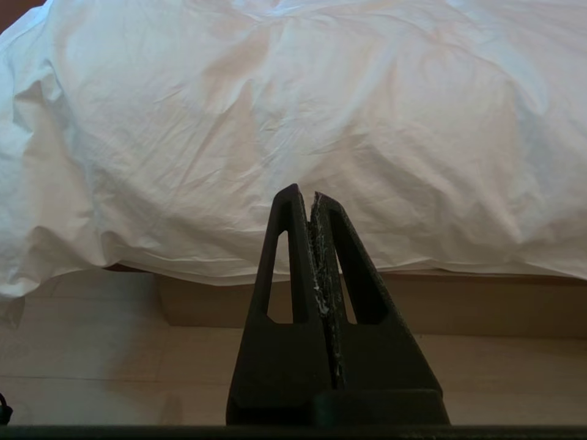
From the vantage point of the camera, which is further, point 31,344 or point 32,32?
point 31,344

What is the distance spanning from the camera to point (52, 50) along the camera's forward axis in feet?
1.54

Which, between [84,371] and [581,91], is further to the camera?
[84,371]

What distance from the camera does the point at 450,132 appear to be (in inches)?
18.09

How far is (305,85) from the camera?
1.538 ft

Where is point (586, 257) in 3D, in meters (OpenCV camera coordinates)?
(0.386, 0.050, 0.532)

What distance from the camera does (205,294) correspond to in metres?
0.80

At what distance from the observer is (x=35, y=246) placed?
0.46 metres

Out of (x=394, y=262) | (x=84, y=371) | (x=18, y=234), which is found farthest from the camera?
(x=84, y=371)

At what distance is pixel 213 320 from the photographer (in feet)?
2.85

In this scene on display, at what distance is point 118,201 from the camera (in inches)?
18.61

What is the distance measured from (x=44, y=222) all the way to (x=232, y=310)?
456 millimetres

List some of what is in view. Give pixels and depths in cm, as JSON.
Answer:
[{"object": "duvet", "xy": [279, 134], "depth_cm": 46.4}, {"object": "bed", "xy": [438, 302], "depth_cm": 81.4}]

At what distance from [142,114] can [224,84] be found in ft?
0.34

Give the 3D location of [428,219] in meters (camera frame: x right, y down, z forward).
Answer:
(0.165, -0.001, 0.490)

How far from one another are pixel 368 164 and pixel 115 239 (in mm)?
329

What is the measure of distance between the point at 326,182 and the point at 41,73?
1.191 feet

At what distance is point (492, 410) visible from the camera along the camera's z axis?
787 mm
